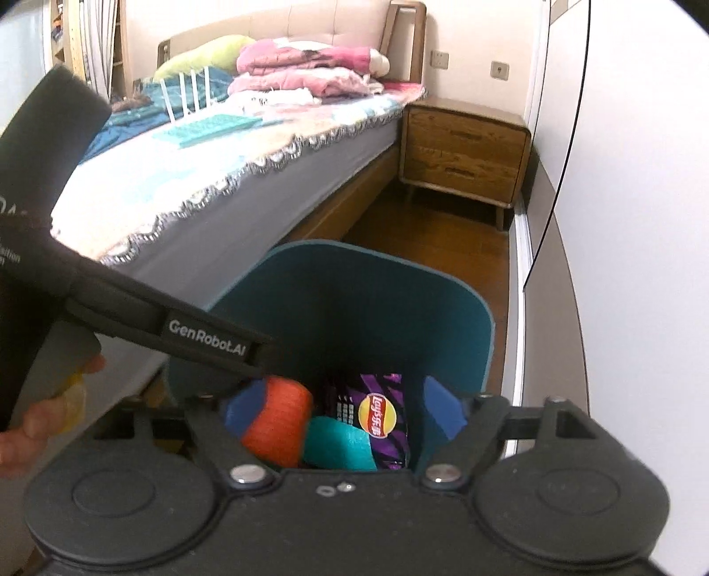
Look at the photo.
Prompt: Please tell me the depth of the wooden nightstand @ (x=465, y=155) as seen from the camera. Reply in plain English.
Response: Along the camera's viewing axis, the wooden nightstand @ (x=465, y=155) is 107.0 cm out.

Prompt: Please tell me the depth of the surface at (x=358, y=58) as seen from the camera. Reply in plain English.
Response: Along the camera's viewing axis, the surface at (x=358, y=58) is 93.3 cm out.

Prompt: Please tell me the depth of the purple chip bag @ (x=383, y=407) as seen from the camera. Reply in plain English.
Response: Along the camera's viewing axis, the purple chip bag @ (x=383, y=407) is 38.5 cm out.

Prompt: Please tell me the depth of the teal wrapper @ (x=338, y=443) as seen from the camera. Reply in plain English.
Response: Along the camera's viewing axis, the teal wrapper @ (x=338, y=443) is 35.4 cm out.

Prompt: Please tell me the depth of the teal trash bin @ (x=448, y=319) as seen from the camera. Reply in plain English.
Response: Along the camera's viewing axis, the teal trash bin @ (x=448, y=319) is 31.0 cm out.

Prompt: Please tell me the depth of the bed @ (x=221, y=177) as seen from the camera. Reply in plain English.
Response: Along the camera's viewing axis, the bed @ (x=221, y=177) is 43.1 cm out.

